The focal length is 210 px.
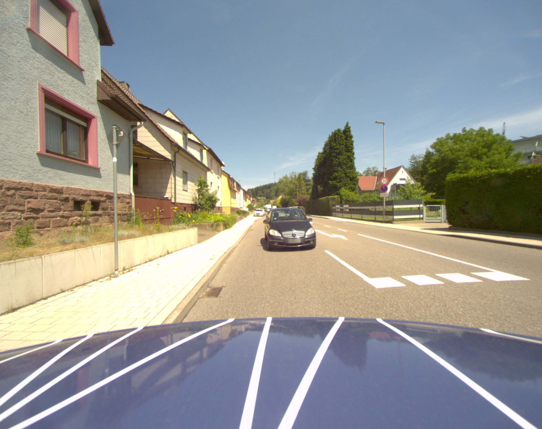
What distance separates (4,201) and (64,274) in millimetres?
2680

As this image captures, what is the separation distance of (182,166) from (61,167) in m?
9.05

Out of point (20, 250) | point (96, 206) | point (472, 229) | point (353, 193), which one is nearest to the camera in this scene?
point (20, 250)

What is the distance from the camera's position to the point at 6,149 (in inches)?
179

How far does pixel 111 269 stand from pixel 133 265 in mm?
770

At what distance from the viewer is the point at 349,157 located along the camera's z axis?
108 ft

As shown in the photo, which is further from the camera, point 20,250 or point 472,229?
point 472,229

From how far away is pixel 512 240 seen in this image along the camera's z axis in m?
8.28

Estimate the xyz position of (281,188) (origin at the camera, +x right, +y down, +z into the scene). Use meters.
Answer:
(3.86, -9.76, 79.38)

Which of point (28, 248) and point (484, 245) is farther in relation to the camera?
point (484, 245)

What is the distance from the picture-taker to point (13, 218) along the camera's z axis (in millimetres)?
4662

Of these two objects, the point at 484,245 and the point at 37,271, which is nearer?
the point at 37,271

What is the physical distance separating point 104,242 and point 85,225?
1796 mm

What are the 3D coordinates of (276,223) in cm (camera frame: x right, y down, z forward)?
(23, 36, 876)

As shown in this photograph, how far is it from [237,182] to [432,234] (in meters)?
38.7

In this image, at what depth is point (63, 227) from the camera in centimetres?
582

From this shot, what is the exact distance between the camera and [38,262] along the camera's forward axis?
3.42m

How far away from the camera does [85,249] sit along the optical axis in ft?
14.9

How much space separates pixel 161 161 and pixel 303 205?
4552cm

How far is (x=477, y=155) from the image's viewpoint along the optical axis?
40.1 m

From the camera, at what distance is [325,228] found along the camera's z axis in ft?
51.5

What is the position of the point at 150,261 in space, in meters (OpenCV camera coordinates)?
(-3.30, 1.28, 5.85)

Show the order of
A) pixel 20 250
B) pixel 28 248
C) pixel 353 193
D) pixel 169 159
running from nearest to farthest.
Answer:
1. pixel 20 250
2. pixel 28 248
3. pixel 169 159
4. pixel 353 193
